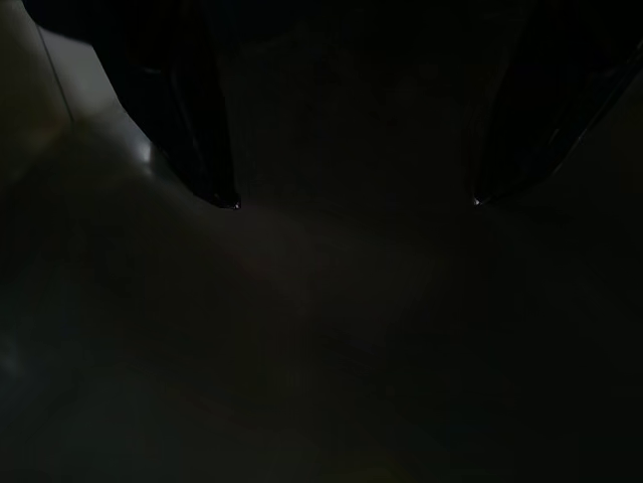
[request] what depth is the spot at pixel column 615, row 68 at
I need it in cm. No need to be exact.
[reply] 7 centimeters from the camera.
